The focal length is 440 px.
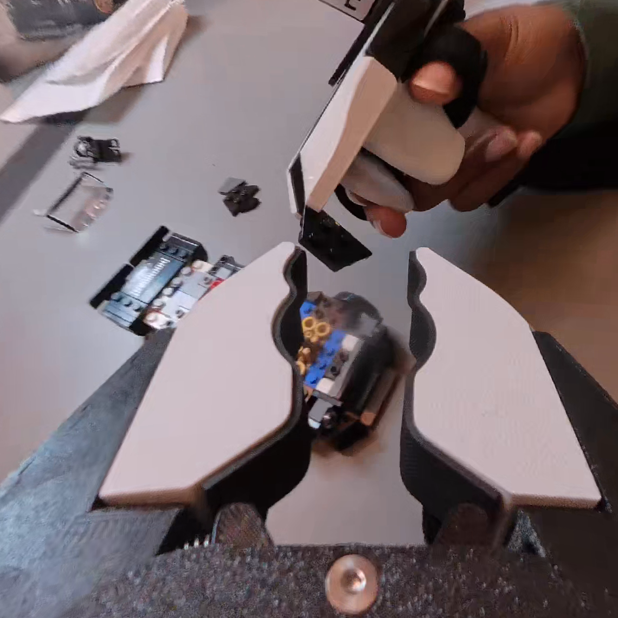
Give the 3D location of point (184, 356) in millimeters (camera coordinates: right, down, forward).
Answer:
(-23, 9, 89)

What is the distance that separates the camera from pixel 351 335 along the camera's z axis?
0.22 m

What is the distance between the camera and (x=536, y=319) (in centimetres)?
22.5

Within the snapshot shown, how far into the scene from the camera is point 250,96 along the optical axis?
1.316ft

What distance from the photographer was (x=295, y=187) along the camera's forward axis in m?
0.16

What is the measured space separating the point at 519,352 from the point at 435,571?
48 millimetres

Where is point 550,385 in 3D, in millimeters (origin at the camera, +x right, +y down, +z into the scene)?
(45, 14, 77)

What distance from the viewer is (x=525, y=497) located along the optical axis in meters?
0.06

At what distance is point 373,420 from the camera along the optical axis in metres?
0.21

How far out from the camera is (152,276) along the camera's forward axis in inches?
10.64

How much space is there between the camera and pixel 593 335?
0.21m

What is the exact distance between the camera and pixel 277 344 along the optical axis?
0.298 feet

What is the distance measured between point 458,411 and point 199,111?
40.6cm

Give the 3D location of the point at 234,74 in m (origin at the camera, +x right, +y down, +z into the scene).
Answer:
(-0.070, -0.233, 0.428)
